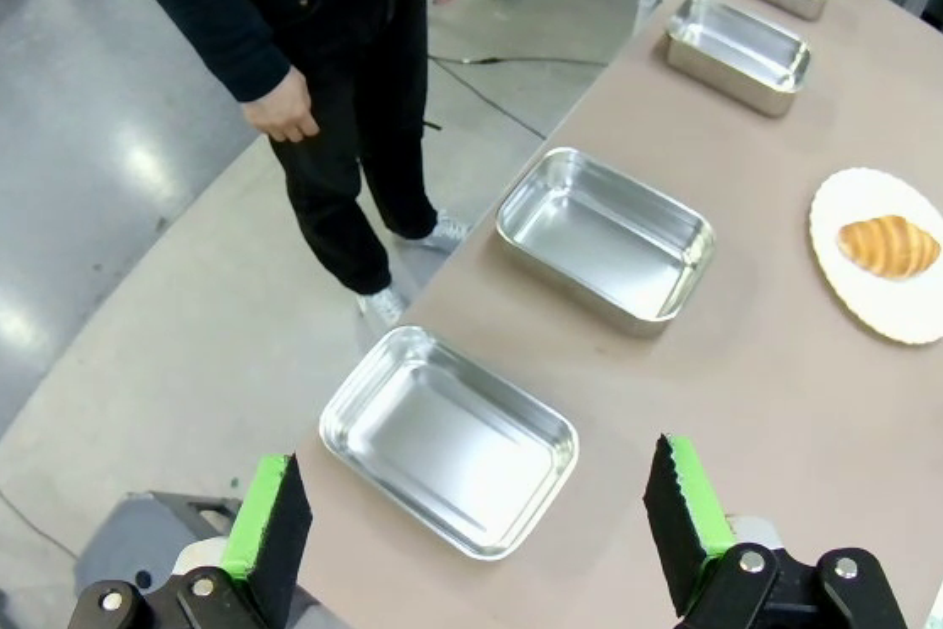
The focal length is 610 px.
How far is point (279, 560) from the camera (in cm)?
11.2
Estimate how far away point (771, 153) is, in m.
0.627
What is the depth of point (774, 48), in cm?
67.2
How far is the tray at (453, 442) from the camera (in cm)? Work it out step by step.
True size ≈ 12.9 cm
Edges: (402, 505), (494, 375)
Apparent size = √((494 - 402)² + (505 - 375)²) = 159 px
Distance from the camera = focal length · true size / apparent size = 610 · 12.9 / 159 = 49.5 cm
